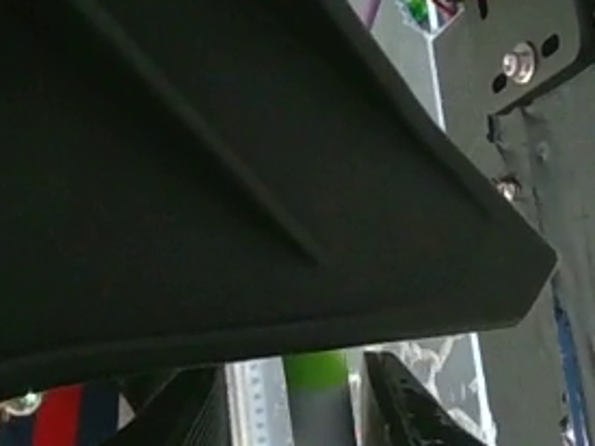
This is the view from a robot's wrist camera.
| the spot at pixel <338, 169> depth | 11 centimeters |
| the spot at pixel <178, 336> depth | 10 centimeters |
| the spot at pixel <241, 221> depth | 11 centimeters |
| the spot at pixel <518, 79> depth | 34 centimeters |
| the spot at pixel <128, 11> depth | 10 centimeters |
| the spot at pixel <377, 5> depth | 46 centimeters |
